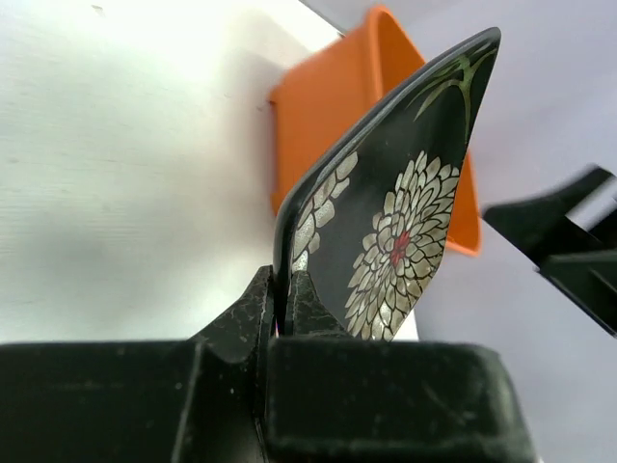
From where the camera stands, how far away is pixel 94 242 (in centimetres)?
29.8

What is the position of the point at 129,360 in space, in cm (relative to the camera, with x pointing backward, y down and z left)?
(-3.4, 1.1, 1.5)

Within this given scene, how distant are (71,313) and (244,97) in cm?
31.8

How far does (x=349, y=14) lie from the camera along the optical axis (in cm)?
76.4

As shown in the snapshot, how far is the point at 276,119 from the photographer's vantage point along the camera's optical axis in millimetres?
491

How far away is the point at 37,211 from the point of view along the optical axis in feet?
0.883

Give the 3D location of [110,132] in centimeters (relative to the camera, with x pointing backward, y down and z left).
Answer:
(-32.3, -8.8, 16.4)

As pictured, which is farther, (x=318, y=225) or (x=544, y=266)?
(x=544, y=266)

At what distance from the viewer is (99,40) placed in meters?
0.329

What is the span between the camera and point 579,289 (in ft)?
0.888

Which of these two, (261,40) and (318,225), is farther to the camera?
(261,40)

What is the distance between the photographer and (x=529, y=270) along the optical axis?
0.719 m

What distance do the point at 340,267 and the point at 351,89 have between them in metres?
0.265

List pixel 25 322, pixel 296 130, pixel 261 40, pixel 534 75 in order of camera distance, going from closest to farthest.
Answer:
pixel 25 322, pixel 296 130, pixel 261 40, pixel 534 75

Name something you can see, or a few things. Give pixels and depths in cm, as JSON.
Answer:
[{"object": "bin", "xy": [337, 106], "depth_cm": 40.5}]

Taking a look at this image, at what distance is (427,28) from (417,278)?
2.355 ft

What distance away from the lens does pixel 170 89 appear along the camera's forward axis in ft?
1.255

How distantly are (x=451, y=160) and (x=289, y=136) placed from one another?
272mm
